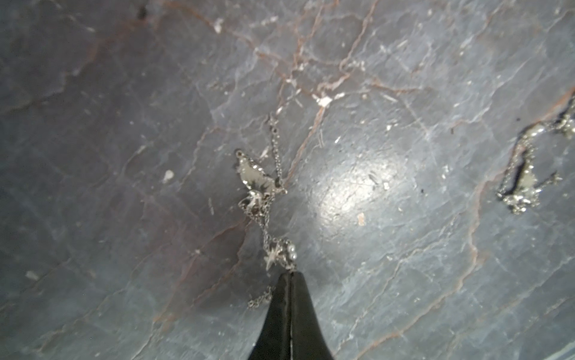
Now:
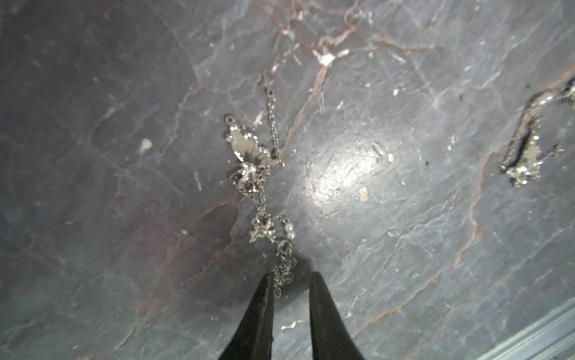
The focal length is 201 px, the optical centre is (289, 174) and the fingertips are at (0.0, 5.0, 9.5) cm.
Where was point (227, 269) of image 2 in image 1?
[234, 287]
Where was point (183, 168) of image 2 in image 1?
[199, 195]
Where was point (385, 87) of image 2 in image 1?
[379, 123]
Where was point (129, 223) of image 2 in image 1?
[151, 243]
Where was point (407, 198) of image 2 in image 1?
[404, 223]
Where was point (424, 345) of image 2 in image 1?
out of view
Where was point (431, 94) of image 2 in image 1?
[423, 128]
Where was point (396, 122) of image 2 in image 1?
[391, 154]
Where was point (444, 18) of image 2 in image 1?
[431, 63]
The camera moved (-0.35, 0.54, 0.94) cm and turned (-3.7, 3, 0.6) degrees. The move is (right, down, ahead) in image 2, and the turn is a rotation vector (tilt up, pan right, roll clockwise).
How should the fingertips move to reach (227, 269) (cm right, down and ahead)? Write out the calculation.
Same point in image 1: (234, 287)
Lens distortion: small
Without the rotation = (234, 287) rotated by (3.7, -3, -0.6) degrees = (226, 273)
Shift in y = 273 - 269 = 4 px, too small to triangulate
Depth ≈ 9.0 cm
Right of the camera ≈ -2.8 cm
Down from the camera ≈ 4.0 cm
Offset = (right, down, depth) - fingertips = (-2.8, 4.0, 9.0) - (0.0, 5.0, 9.5) = (-2.8, -1.0, -0.5) cm
Between the fingers? maybe
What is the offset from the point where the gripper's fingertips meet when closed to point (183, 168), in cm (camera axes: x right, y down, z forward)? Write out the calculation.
Same point in image 1: (199, 195)
Lens distortion: small, but non-square pixels can throw off triangulation
Depth ≈ 7.6 cm
Right of the camera = (x - centre x) * depth / focal length = (183 - 289) * 7.6 / 201 = -4.0 cm
Down from the camera = (y - centre y) * depth / focal length = (168 - 174) * 7.6 / 201 = -0.2 cm
Offset = (right, down, depth) - fingertips = (-4.0, -0.2, 7.6) - (0.0, 5.0, 9.5) = (-4.0, -5.2, -1.9) cm
Between the fingers? no
